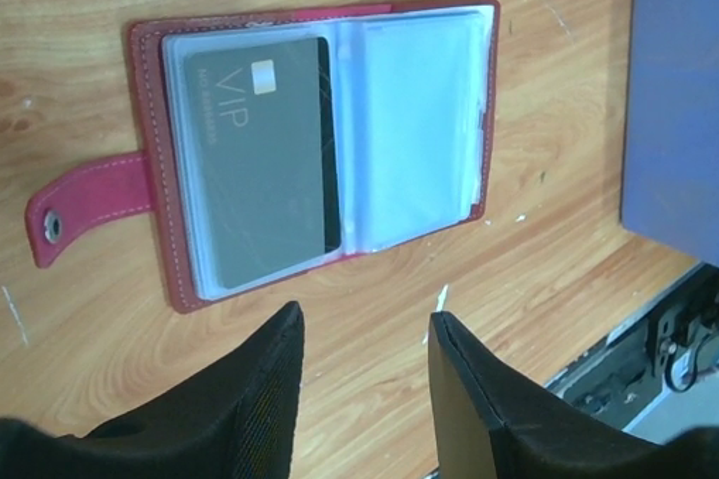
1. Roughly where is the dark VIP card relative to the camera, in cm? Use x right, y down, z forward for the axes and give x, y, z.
(-3.8, -4.9, 21.1)
